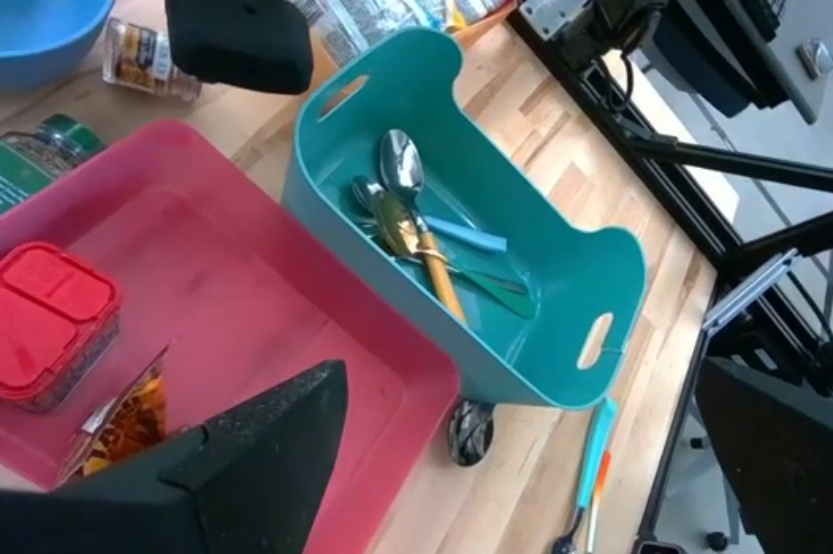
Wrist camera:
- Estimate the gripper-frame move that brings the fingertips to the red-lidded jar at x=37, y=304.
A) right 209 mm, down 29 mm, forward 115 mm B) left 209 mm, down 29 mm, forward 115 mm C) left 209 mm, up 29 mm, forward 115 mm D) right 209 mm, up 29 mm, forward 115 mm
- B)
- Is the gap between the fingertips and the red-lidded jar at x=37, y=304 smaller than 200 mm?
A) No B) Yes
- A)
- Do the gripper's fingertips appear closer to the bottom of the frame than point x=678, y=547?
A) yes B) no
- B)
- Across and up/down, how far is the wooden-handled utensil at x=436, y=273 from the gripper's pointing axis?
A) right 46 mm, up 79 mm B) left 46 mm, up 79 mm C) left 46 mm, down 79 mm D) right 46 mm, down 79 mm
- C)
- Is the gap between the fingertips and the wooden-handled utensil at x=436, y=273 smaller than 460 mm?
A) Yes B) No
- A)
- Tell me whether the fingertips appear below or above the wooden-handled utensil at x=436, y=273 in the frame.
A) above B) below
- B)
